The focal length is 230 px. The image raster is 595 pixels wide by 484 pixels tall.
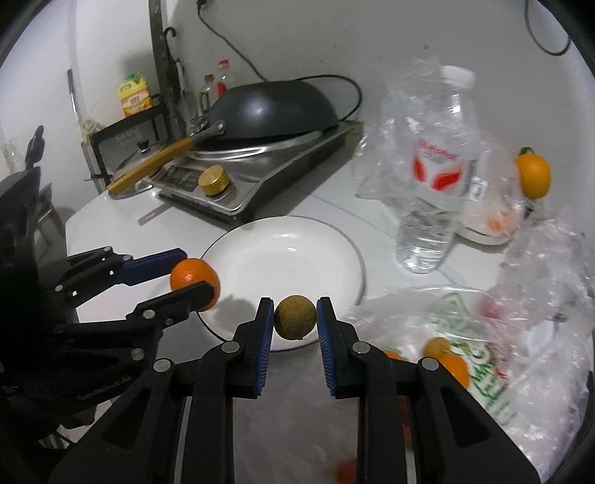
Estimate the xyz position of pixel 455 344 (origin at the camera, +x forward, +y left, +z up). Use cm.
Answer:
(16.9, -15.9, -10.0)

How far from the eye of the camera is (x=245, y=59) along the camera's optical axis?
56.0 cm

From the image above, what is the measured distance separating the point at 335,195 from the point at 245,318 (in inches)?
10.24

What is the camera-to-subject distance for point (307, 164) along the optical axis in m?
0.402

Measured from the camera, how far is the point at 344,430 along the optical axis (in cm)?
13.2

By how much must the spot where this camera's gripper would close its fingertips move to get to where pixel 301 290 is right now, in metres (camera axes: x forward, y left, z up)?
(0.107, -0.006, -0.013)

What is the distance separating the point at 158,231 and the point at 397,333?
15.31 inches

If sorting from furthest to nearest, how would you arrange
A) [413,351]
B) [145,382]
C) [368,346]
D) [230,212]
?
[230,212]
[413,351]
[368,346]
[145,382]

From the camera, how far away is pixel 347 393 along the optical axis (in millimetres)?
65

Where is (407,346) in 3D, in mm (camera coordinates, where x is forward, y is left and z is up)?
(180, -106, -96)

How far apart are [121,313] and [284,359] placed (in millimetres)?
217

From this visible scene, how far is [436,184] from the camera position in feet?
0.574

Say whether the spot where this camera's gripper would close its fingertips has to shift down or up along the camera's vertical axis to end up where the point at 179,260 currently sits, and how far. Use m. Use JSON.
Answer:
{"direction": "up", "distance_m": 0.023}

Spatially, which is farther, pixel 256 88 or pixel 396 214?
pixel 256 88

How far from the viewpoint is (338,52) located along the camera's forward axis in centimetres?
41.8

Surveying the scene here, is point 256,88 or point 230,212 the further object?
point 256,88

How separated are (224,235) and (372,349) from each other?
0.765 ft

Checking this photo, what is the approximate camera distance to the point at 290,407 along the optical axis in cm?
15.0

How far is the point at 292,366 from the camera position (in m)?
0.178

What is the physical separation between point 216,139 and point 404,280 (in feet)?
1.271

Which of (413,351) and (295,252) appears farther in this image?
(295,252)

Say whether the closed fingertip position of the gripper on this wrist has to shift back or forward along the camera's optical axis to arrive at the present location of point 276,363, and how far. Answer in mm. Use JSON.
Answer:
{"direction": "forward", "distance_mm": 52}

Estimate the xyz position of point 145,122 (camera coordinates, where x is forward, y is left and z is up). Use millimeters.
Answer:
(853, 749, 604)

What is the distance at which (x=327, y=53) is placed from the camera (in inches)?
17.05

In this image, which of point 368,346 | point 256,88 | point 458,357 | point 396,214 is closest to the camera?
point 368,346

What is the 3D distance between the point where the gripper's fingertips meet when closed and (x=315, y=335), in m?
0.062

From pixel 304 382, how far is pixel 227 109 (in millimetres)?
443
